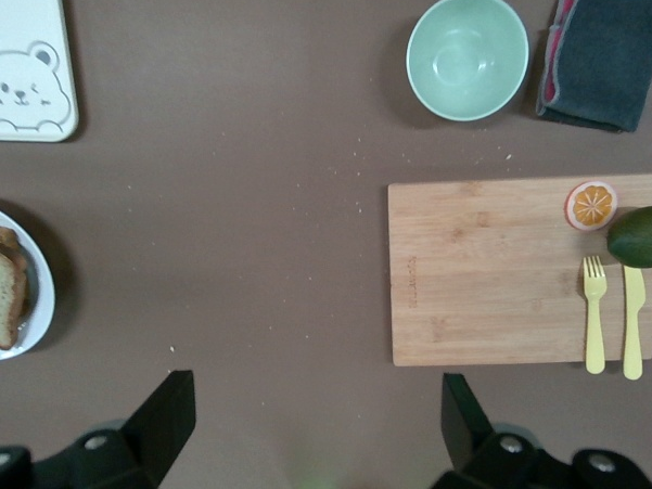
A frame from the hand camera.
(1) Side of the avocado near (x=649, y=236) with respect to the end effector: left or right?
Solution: That's right.
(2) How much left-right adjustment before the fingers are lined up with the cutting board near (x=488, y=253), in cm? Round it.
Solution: About 18 cm right.
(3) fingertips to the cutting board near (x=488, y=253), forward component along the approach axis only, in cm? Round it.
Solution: 34 cm from the fingertips.
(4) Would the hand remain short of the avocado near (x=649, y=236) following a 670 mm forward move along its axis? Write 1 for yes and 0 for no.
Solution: 0
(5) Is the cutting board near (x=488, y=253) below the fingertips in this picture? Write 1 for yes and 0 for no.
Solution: 0.
